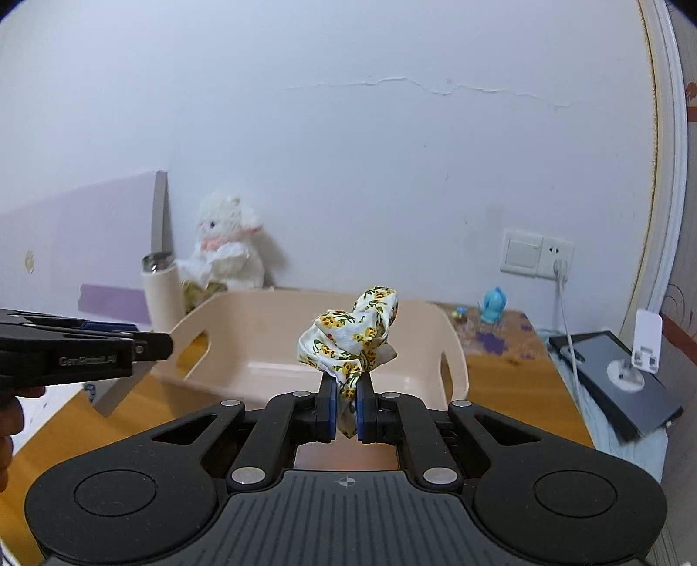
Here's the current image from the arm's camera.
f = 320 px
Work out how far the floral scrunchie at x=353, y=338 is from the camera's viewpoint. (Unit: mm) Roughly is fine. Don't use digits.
One hundred thirty-four millimetres
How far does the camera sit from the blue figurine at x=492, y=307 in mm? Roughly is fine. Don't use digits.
Five hundred eighty-five millimetres
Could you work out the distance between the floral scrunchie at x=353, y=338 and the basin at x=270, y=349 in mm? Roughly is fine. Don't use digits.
Three hundred thirty-eight millimetres
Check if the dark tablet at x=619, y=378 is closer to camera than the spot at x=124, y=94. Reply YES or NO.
YES
